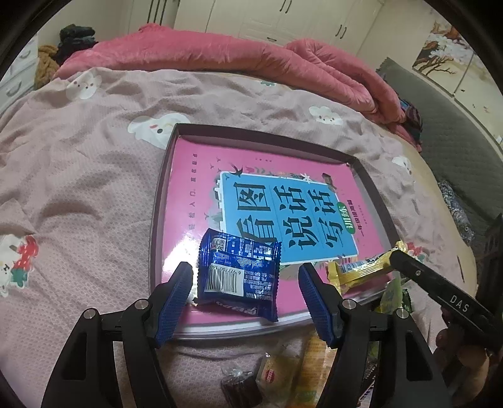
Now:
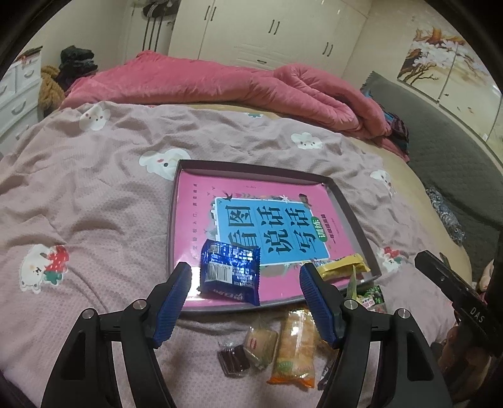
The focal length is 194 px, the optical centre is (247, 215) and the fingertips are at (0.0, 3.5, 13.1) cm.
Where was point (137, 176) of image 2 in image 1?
[122, 144]
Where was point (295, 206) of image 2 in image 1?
[318, 187]
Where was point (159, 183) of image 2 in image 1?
[147, 152]
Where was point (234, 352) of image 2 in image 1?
[243, 386]
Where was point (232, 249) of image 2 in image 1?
[243, 245]
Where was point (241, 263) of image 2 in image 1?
[256, 265]
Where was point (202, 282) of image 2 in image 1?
[200, 292]
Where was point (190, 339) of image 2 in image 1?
[184, 368]
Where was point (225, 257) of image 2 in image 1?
[233, 256]
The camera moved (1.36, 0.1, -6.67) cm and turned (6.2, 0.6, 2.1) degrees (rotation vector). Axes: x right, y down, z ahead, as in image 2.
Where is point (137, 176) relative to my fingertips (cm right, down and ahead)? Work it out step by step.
In image 1: (122, 144)
Lens distortion: too large to triangulate
Depth: about 25.7 cm
Right of the camera: about -16.6 cm
Down from the camera: about -5.9 cm
Offset = (right, down, depth) - fingertips = (-16.6, -5.9, 25.7) - (0.0, 3.5, 13.1) = (-16.6, -9.4, 12.6) cm
Is that point where the fingertips would close? no
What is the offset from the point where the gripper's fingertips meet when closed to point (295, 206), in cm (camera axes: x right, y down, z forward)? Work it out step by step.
In image 1: (318, 187)
Lens distortion: too large to triangulate
Depth: about 33.0 cm
Right of the camera = (x - centre x) * depth / focal length = (295 - 247) * 33.0 / 194 = 8.2 cm
Down from the camera = (y - centre y) * depth / focal length = (206 - 215) * 33.0 / 194 = -1.5 cm
Offset = (right, down, depth) - fingertips = (8.2, -1.5, 33.0) - (0.0, 3.5, 13.1) = (8.2, -5.0, 19.9) cm
Is that point where the fingertips would close? no
